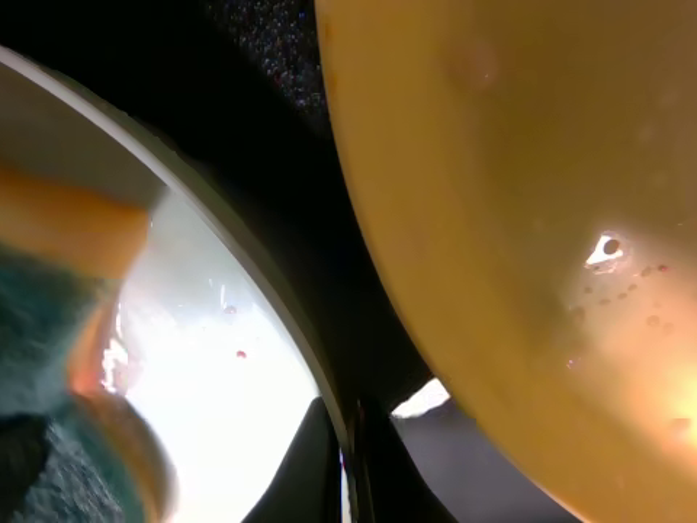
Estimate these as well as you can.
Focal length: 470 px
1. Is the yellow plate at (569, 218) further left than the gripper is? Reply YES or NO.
NO
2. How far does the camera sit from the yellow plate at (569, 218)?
7.4 centimeters
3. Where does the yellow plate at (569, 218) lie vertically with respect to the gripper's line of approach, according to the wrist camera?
up 4.6 centimeters
